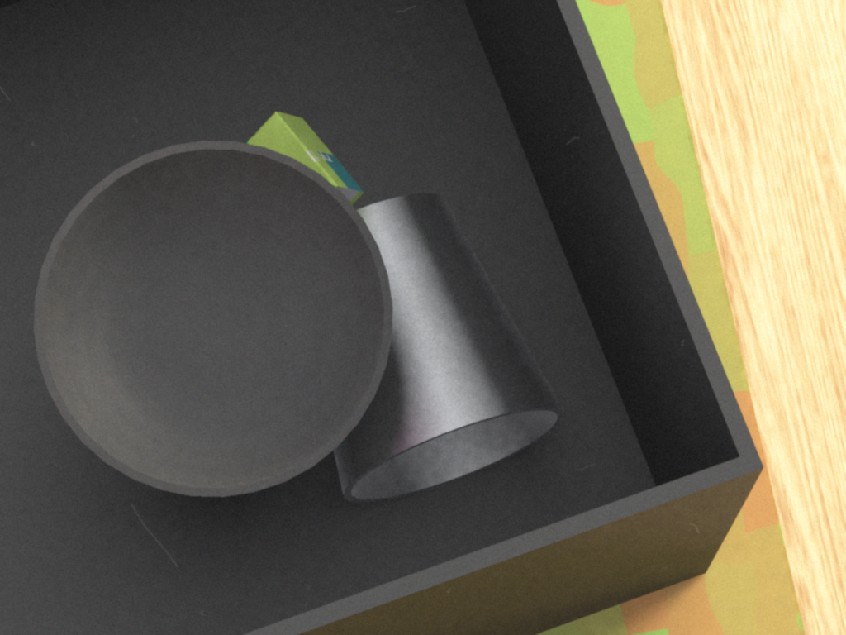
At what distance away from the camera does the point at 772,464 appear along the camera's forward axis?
7.132ft

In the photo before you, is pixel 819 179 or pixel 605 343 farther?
pixel 819 179

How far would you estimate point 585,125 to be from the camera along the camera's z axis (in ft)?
4.179

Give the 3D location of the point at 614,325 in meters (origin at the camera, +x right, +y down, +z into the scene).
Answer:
(0.069, 0.003, 1.348)

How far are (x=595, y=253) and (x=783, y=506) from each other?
0.854 metres

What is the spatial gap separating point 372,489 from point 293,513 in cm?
3.4

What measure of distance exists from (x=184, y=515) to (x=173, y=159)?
147mm

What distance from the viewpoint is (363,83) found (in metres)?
1.414

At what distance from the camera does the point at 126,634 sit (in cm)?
135.5

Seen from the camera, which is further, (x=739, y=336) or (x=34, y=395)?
(x=739, y=336)

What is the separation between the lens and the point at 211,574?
1.362 m

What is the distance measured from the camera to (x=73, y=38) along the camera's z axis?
141.5 centimetres

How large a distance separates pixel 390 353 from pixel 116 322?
96 millimetres

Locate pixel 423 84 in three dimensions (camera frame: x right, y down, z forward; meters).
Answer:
(0.000, -0.088, 1.415)

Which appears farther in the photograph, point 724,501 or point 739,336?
point 739,336

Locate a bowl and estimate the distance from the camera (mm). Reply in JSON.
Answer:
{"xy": [213, 318], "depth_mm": 1309}

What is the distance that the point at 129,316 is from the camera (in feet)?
4.296

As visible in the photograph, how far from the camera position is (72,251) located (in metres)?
1.295
